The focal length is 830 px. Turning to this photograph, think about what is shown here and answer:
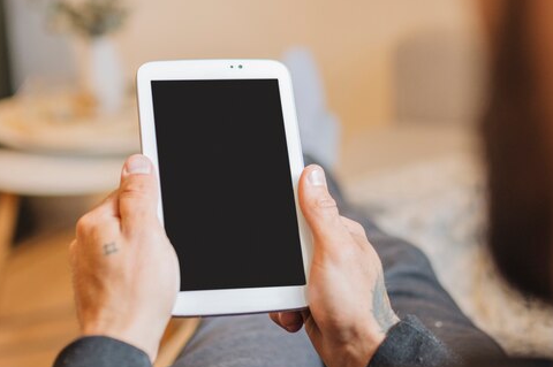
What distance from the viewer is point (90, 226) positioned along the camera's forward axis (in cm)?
58

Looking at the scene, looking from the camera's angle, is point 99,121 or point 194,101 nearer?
point 194,101

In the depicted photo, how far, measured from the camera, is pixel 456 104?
262cm

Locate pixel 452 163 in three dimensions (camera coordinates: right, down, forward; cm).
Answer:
(39, -4, 184)

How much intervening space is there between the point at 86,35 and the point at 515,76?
72.1 inches

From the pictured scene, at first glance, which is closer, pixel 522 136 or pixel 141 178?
pixel 522 136

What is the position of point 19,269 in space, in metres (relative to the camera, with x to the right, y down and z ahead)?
(-0.72, 0.24, 2.36)

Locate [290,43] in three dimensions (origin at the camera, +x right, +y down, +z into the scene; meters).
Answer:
(0.05, -0.48, 2.84)

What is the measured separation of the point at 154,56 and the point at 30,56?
0.39 metres

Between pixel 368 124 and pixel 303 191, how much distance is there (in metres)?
2.31

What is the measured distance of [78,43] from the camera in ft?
8.60

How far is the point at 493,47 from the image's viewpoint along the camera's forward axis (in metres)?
0.32

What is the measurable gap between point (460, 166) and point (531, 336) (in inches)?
29.0

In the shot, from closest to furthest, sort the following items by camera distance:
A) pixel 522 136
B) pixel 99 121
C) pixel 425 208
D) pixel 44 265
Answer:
pixel 522 136, pixel 425 208, pixel 99 121, pixel 44 265

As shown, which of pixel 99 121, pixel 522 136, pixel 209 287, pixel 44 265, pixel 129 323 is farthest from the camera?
pixel 44 265

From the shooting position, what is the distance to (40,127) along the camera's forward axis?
1.91m

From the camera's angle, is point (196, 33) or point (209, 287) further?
point (196, 33)

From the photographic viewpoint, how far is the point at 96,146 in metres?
1.80

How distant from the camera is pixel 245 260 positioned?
68cm

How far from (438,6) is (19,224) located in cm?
152

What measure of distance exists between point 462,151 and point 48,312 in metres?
1.18

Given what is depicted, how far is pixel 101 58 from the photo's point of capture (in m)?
2.04

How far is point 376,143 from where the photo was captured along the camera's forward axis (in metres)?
2.34
